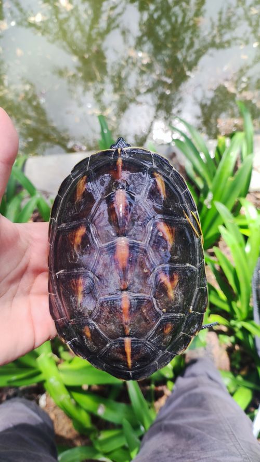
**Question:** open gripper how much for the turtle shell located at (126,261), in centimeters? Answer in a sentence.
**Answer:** The breadth of the turtle shell located at (126,261) is about 10.0 cm.

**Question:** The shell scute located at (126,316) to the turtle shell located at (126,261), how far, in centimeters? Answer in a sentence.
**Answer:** The Euclidean distance from the shell scute located at (126,316) to the turtle shell located at (126,261) measures 3.4 cm.

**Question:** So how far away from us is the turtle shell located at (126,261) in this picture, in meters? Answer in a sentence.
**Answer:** The estimated depth of the turtle shell located at (126,261) from the camera is 0.230 m.

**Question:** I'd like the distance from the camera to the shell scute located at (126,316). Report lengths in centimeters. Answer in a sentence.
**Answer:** The distance between the lens and the shell scute located at (126,316) is 23.2 cm.

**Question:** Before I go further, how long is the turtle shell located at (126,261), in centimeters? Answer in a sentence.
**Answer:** A ruler laid along the turtle shell located at (126,261) would read about 15.6 cm.

